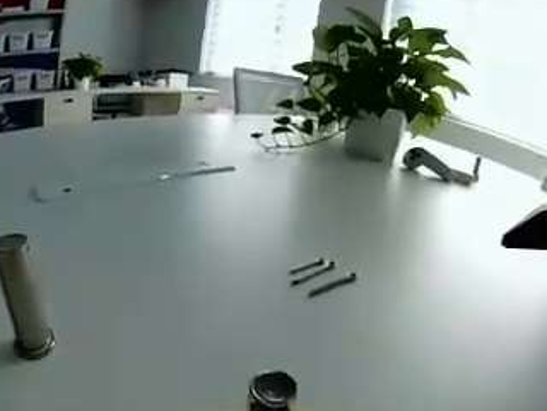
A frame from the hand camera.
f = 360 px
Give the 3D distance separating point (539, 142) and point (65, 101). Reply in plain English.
~3356 millimeters
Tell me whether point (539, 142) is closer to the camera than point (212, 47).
yes
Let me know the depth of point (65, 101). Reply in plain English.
About 2417 millimeters.
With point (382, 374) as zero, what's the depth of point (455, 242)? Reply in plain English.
Roughly 224 millimeters farther from the camera.
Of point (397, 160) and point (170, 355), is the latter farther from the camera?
no
